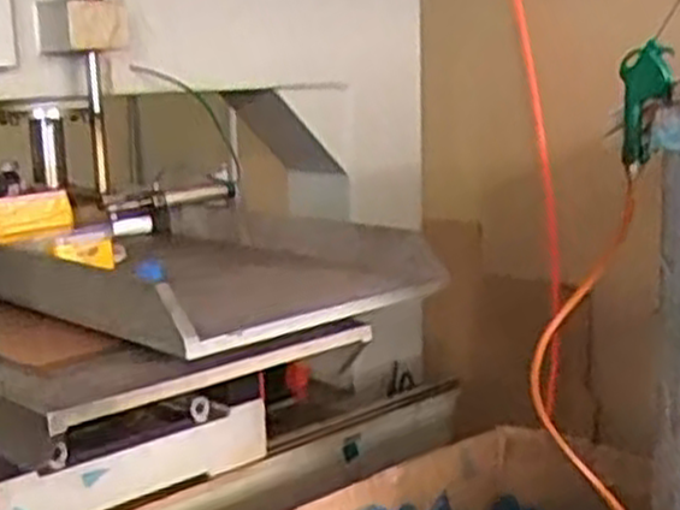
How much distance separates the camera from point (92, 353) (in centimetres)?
126.5

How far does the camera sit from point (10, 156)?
81.05 inches

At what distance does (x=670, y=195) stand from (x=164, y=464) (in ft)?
2.79

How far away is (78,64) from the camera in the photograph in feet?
5.98

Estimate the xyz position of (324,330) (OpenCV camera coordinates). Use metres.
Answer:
(-0.022, 0.104, 1.329)

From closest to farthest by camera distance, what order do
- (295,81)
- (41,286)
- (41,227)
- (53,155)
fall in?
(41,286) < (41,227) < (53,155) < (295,81)

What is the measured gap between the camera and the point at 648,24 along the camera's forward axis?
233.3 centimetres

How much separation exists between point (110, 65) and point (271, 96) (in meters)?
0.53

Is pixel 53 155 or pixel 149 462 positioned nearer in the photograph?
pixel 149 462

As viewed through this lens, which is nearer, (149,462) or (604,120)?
(149,462)

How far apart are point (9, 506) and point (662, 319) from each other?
0.86m

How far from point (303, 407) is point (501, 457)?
0.74 m

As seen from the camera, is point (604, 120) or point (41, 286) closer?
point (41, 286)

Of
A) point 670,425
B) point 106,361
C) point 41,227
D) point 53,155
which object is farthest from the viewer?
point 53,155

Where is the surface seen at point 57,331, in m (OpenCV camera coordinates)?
(-0.400, 0.108, 1.363)

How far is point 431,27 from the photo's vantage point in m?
2.51

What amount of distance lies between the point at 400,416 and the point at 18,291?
769mm

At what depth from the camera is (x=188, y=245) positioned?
1.85m

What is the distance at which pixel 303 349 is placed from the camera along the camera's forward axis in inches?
51.87

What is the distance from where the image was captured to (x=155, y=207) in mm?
1835

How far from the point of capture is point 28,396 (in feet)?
3.74

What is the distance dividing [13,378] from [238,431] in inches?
17.37

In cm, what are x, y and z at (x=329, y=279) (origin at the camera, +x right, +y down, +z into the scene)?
(-1.9, 4.3, 168.6)
